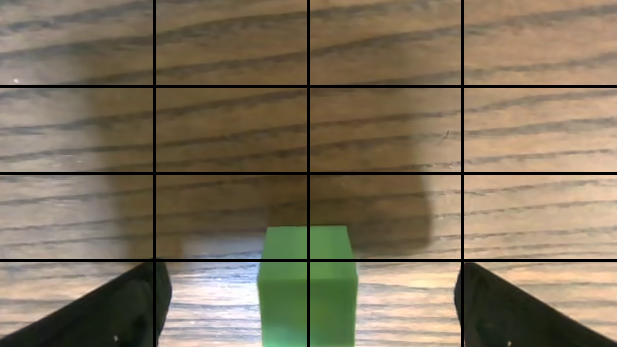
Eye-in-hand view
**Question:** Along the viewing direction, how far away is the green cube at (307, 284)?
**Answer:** 0.081 m

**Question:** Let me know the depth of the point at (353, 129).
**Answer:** 0.104 m

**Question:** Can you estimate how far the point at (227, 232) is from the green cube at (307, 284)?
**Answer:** 0.044 m

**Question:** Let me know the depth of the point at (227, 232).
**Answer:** 0.114 m

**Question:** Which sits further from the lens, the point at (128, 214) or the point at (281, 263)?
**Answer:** the point at (128, 214)

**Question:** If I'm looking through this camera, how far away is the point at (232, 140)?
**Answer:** 0.103 m

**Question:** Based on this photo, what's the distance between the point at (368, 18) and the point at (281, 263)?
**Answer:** 0.072 m

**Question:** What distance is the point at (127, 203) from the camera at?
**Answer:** 0.111 m

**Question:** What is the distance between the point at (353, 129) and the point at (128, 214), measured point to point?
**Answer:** 0.081 m

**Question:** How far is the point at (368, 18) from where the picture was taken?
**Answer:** 0.094 m

